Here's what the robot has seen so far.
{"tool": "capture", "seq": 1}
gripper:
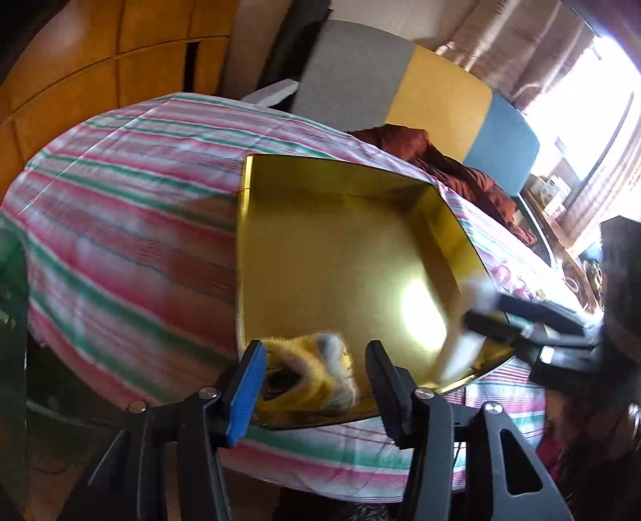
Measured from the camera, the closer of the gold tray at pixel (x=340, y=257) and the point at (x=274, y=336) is the point at (x=274, y=336).
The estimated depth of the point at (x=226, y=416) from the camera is 6.8 centimeters.
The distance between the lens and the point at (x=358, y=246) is 28.4 centimeters.
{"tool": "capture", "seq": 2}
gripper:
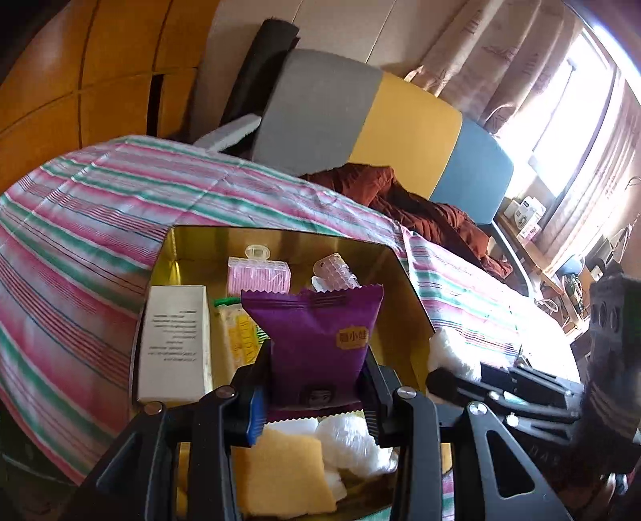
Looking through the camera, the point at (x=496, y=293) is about 48.1 centimeters away.
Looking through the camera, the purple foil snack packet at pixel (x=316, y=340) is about 8.8 centimeters away.
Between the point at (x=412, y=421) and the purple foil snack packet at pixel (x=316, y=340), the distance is 4.5 centimeters.
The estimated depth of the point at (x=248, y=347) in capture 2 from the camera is 20.2 centimeters.
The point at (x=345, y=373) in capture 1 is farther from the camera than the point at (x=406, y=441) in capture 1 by 7.8 centimeters.
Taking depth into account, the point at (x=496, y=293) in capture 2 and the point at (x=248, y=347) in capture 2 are 57.3 centimeters apart.
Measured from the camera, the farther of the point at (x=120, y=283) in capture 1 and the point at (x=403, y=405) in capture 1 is the point at (x=120, y=283) in capture 1.
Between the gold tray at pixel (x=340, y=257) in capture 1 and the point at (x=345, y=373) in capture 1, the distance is 15.0 centimeters.
